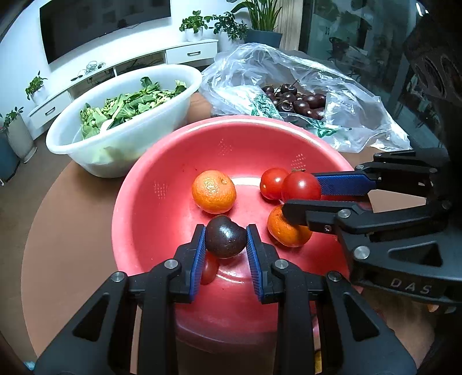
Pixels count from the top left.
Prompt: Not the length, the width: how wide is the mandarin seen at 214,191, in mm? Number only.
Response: 39

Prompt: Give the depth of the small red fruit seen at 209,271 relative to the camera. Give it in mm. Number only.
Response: 124

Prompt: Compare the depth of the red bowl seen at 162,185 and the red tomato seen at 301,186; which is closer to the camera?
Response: red tomato

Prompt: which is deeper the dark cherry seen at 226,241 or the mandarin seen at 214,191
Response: mandarin

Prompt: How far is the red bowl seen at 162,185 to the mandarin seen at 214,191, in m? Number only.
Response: 0.045

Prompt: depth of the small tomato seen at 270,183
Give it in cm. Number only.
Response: 16.0

